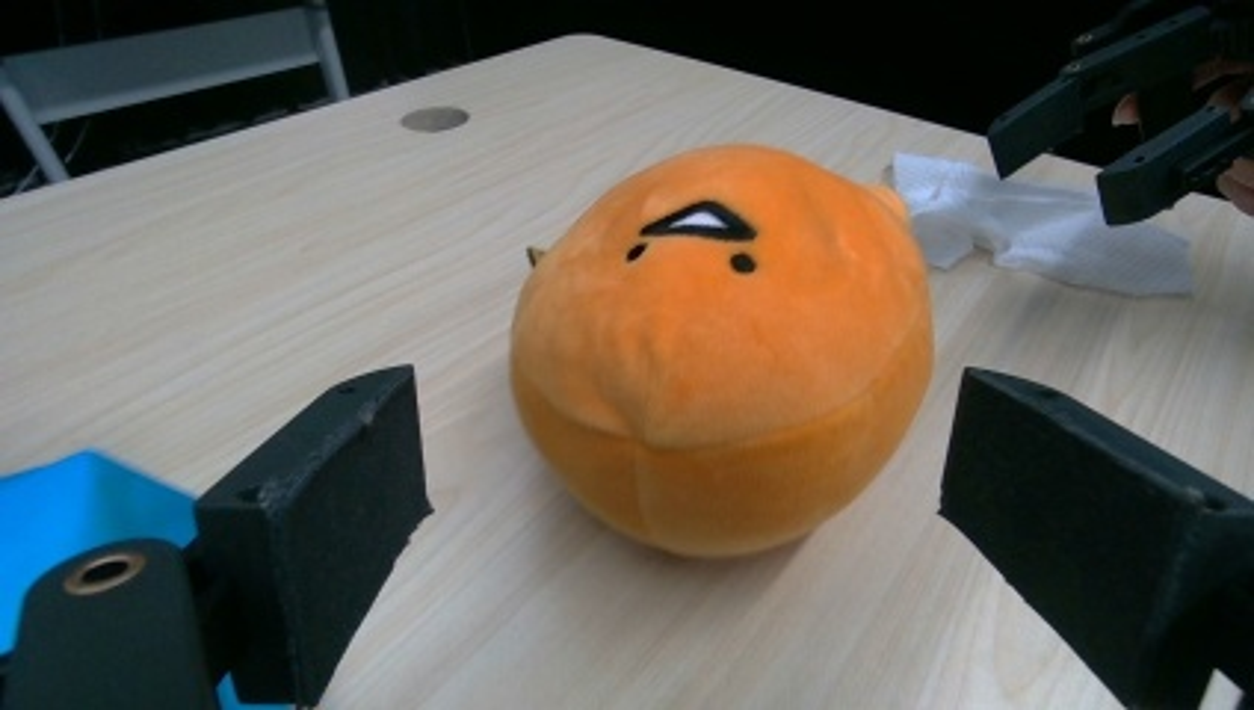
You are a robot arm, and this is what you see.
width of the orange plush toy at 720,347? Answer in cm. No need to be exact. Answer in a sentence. The estimated width of the orange plush toy at 720,347 is 11 centimetres.
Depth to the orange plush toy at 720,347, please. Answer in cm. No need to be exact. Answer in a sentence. The z-distance from the camera to the orange plush toy at 720,347 is 14 centimetres.
